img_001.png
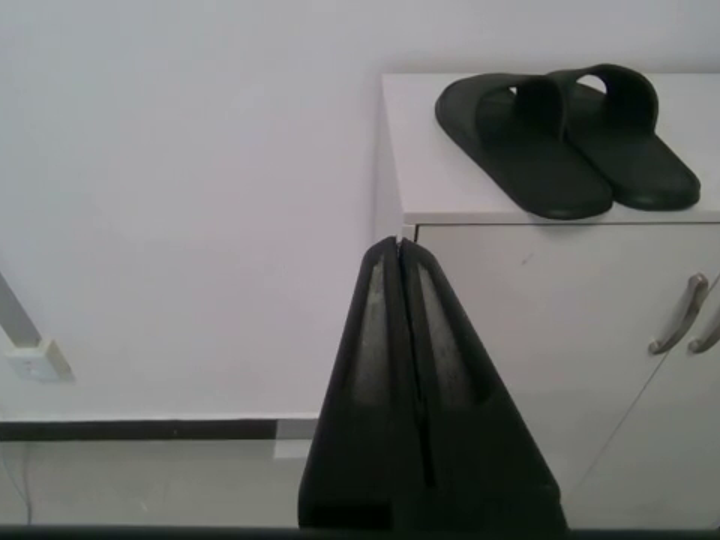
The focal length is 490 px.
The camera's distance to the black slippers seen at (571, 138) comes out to 16.3 in.
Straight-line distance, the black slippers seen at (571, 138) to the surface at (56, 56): 22.1 in.
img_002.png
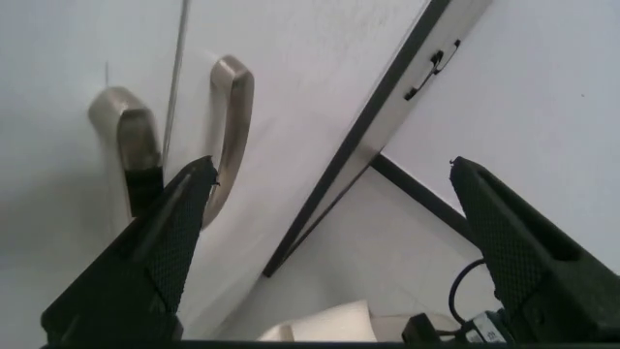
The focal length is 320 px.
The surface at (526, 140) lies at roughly 40.3 in from the camera.
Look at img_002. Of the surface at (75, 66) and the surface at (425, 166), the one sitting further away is the surface at (425, 166).
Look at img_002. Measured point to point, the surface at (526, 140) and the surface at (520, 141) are 0.7 in apart.
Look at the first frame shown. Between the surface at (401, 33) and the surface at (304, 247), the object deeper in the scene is the surface at (304, 247).
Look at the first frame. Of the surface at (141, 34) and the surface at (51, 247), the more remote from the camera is the surface at (51, 247).
